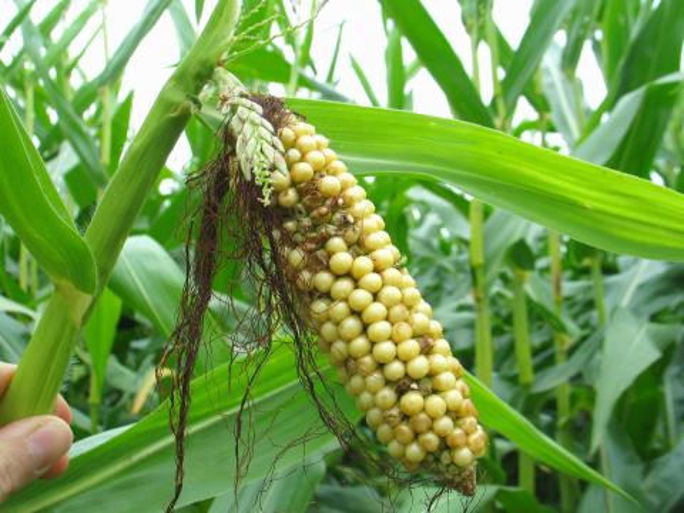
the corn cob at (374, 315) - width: 3 centimetres
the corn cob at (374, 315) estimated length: 12 centimetres
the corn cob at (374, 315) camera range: 41 centimetres
